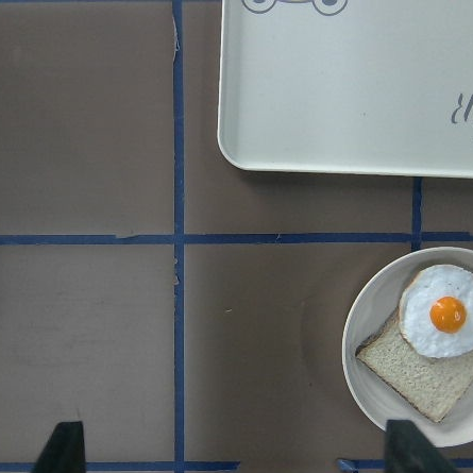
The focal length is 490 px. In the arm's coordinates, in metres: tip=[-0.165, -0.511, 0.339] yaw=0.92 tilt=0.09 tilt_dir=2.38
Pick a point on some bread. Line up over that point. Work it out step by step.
Bread: pixel (431, 383)
Where the gripper would land: (204, 303)
Gap right in the image: about 0.224 m
Gap up in the image: about -0.082 m
Image right, in the arm's axes = (cos(yaw), sin(yaw)) = (cos(0.92), sin(0.92)) = (0.606, 0.796)
Image up, in the arm's axes = (-sin(yaw), cos(yaw)) = (-0.796, 0.606)
Move = gap right * image right + gap up * image up = 0.224 * (0.606, 0.796) + (-0.082) * (-0.796, 0.606) = (0.201, 0.129) m
Goal = tip + move = (-0.165, -0.511) + (0.201, 0.129) = (0.036, -0.382) m
Distance to move = sqrt(0.201^2 + 0.129^2) = 0.239 m
Lined up to begin with (within 0.02 m)? 0.239 >= 0.02, so no
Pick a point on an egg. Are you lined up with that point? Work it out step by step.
Egg: pixel (445, 307)
Where the gripper would land: (204, 303)
Gap right in the image: about 0.232 m
Gap up in the image: about -0.004 m
Image right, in the arm's axes = (cos(yaw), sin(yaw)) = (cos(0.92), sin(0.92)) = (0.606, 0.796)
Image up, in the arm's axes = (-sin(yaw), cos(yaw)) = (-0.796, 0.606)
Move = gap right * image right + gap up * image up = 0.232 * (0.606, 0.796) + (-0.004) * (-0.796, 0.606) = (0.144, 0.182) m
Goal = tip + move = (-0.165, -0.511) + (0.144, 0.182) = (-0.021, -0.329) m
Distance to move = sqrt(0.144^2 + 0.182^2) = 0.232 m
Lined up (within 0.02 m)? 0.232 >= 0.02, so no
